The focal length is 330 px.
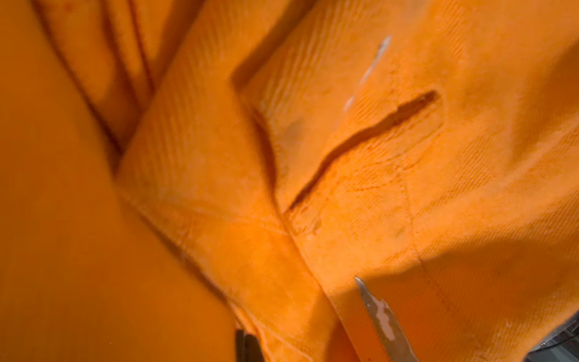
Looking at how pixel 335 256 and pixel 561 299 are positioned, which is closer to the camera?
pixel 335 256

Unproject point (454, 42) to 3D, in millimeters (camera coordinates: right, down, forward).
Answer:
(45, -37, 103)

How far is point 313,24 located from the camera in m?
0.073

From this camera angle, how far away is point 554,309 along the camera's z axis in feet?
0.531

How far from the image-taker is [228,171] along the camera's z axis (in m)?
0.087

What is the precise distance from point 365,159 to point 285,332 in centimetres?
6.4

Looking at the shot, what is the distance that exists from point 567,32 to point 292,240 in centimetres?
11.2

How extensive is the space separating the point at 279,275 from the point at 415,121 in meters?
0.062

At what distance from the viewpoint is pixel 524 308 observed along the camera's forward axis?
159 mm

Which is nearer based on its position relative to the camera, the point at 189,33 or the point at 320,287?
the point at 189,33

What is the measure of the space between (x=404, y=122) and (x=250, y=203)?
5.1 cm

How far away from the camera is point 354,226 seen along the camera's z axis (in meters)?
0.120

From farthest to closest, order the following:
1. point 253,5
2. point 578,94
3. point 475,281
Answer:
point 475,281 > point 578,94 > point 253,5

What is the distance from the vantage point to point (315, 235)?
113mm

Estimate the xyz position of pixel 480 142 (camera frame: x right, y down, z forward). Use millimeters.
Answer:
(63, -13, 128)

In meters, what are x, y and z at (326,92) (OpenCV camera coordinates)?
(0.008, -0.020, 0.081)

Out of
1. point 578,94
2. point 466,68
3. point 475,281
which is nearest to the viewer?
point 466,68

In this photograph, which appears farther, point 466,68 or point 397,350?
point 397,350

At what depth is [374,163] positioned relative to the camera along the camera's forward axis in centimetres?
10.9

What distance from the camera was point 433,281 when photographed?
0.503 feet

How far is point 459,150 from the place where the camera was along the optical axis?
0.410ft

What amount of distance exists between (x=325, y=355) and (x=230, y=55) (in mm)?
116

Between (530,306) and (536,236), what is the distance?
0.027m
